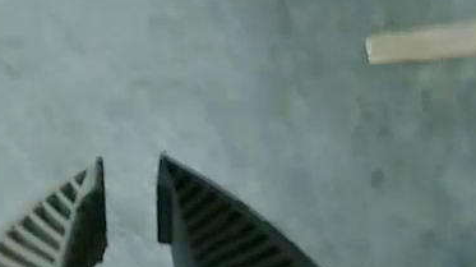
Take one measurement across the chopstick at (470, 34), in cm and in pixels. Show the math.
Real size ≈ 1.9 cm
Edges: (469, 21), (474, 56)
Size in the image = √((474 − 469)² + (56 − 21)²) = 35 px
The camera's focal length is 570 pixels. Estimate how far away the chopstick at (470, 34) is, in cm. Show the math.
Depth = focal length × real size / size in the image = 570 × 1.9 / 35 = 30.9 cm
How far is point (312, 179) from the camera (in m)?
0.303
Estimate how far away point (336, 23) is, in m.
0.320
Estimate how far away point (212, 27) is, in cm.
33.3
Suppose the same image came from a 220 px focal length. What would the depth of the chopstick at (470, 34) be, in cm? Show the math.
Depth = focal length × real size / size in the image = 220 × 1.9 / 35 = 11.9 cm
